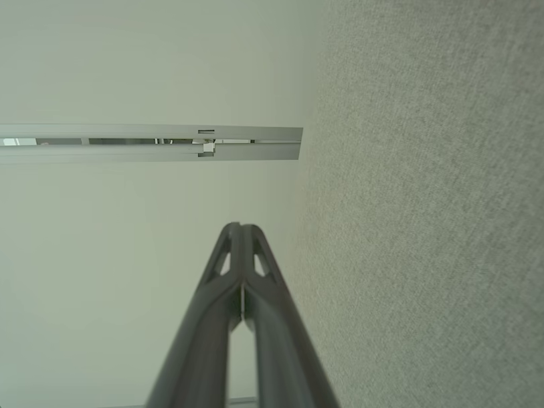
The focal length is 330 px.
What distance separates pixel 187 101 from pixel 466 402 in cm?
54.5

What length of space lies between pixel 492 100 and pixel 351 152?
129 millimetres

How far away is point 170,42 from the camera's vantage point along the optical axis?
1.706 feet

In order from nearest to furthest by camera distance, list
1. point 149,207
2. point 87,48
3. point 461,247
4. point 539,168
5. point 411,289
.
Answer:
point 539,168 < point 461,247 < point 411,289 < point 87,48 < point 149,207

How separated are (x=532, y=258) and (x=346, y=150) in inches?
6.59

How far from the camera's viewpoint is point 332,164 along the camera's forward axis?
0.316 m

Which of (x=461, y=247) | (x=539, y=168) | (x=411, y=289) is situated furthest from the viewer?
(x=411, y=289)

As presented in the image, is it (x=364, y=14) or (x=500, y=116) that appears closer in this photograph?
(x=500, y=116)

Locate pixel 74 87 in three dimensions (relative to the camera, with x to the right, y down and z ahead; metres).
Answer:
(-0.328, -0.196, 0.517)

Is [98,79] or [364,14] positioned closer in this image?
[364,14]

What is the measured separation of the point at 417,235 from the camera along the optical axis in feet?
0.645

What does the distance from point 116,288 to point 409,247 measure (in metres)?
0.704

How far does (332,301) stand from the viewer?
0.318 meters

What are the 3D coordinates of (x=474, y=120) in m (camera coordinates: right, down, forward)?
(0.089, -0.037, 0.158)

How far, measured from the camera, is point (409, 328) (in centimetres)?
20.7

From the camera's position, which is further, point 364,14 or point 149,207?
point 149,207

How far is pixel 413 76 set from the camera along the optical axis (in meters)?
0.198

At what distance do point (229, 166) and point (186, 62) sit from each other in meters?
0.202

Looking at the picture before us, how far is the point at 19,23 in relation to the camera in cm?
45.6

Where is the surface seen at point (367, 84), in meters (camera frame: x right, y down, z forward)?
(0.068, -0.086, 0.248)

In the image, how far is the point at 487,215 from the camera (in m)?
0.153

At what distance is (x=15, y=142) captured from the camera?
1.741ft

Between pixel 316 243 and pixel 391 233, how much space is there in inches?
5.61
